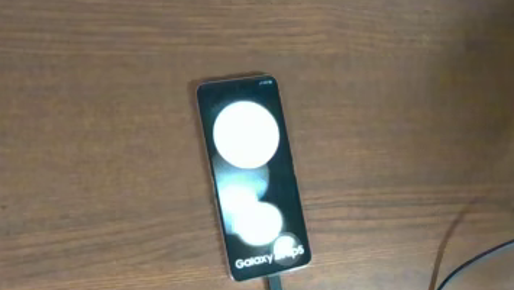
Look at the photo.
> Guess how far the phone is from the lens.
about 395 millimeters
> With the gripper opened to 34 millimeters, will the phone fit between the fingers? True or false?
false
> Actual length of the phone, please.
about 166 millimeters
